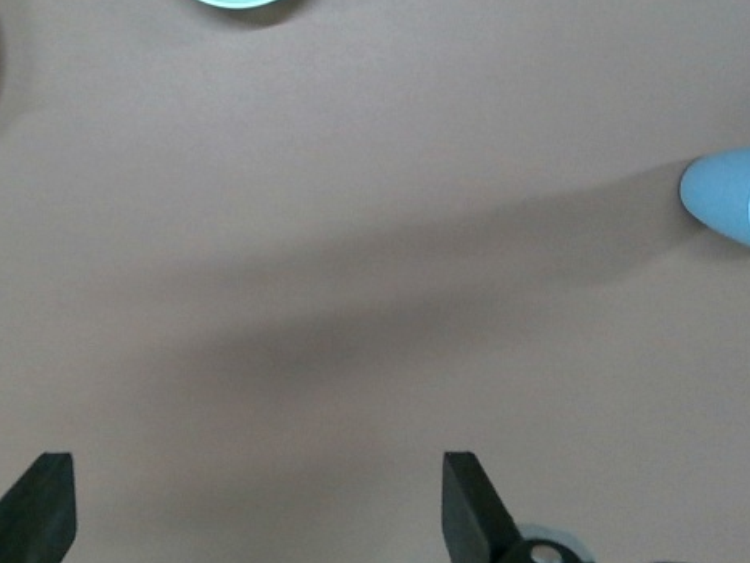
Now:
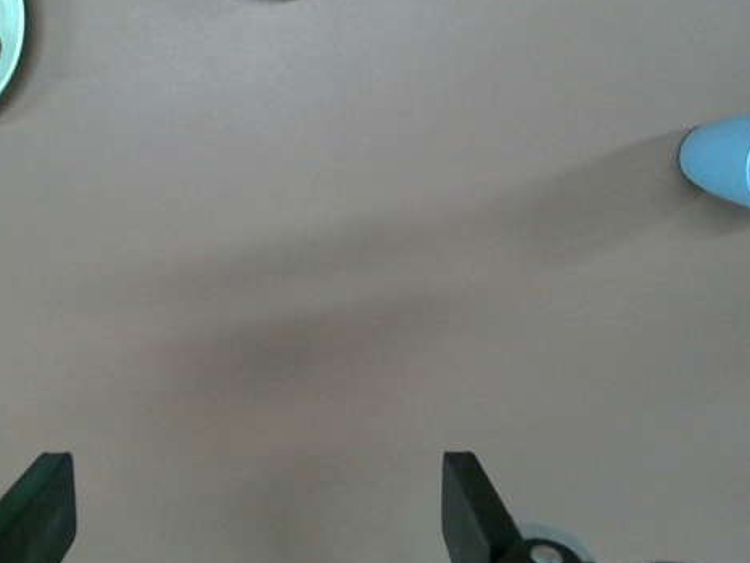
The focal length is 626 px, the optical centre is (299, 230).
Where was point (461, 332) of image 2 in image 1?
[447, 374]
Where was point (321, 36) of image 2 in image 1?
[293, 65]
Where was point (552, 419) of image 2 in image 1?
[546, 466]
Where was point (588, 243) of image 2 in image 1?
[581, 281]
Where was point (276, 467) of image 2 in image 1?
[253, 515]
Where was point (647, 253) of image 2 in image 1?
[645, 291]
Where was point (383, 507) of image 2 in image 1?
[367, 557]
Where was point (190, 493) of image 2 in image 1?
[164, 541]
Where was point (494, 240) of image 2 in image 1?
[481, 278]
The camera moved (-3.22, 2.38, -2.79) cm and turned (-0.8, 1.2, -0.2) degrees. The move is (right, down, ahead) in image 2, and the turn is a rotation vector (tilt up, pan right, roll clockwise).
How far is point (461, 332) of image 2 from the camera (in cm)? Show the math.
In image 1: (447, 374)
Lens distortion: small
Corrected for the turn = (447, 374) rotated by (0.8, -1.2, 0.2) degrees = (432, 365)
Parallax in y = 365 - 332 = 33 px
Pixels from centre = 365 - 230 = 135 px
Depth = (focal length * move down - pixels from centre * move ahead) / parallax = (626 * 2.38 - 135 * (-2.79)) / 33 = (1489.88 - (-376.65)) / 33 = 1866.53 / 33 = 56.6 cm
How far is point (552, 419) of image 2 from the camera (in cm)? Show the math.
In image 1: (546, 466)
Lens distortion: small
Corrected for the turn = (546, 466) rotated by (0.8, -1.2, 0.2) degrees = (529, 455)
Parallax in y = 455 - 419 = 36 px
Pixels from centre = 455 - 230 = 225 px
Depth = (focal length * move down - pixels from centre * move ahead) / parallax = (626 * 2.38 - 225 * (-2.79)) / 36 = (1489.88 - (-627.75)) / 36 = 2117.63 / 36 = 58.8 cm
